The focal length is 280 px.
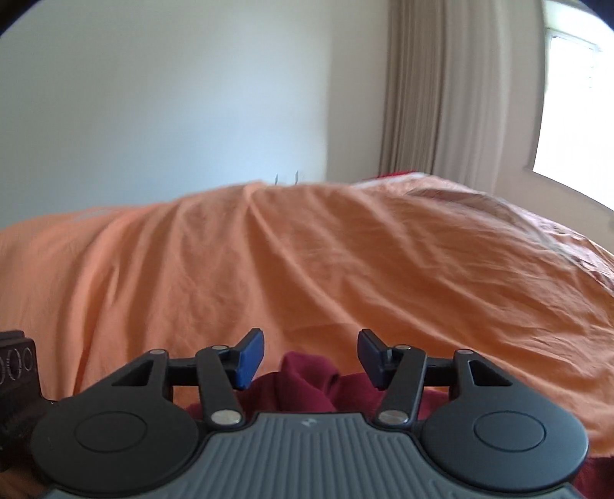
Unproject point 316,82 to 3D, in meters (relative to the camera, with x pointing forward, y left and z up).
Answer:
(1.658, -0.043, 1.245)

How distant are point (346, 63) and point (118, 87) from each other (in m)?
1.59

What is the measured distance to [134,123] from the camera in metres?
1.05

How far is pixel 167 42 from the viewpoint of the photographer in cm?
92.9

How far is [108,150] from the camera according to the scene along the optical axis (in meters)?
1.02

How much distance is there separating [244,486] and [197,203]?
16.87 inches

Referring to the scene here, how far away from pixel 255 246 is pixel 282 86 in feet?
5.24

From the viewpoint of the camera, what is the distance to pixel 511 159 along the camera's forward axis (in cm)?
173.0

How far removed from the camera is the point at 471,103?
1.72 m

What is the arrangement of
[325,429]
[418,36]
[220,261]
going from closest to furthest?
[325,429] < [220,261] < [418,36]

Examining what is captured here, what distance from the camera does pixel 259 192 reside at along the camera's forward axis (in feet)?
1.50

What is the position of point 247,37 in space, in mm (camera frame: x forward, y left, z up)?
(1183, 350, 1271)

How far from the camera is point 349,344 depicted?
24.7 centimetres

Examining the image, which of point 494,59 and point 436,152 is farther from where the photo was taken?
point 436,152

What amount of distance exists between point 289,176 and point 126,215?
161.0 cm

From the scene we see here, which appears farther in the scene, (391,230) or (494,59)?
(494,59)

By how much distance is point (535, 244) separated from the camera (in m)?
0.33
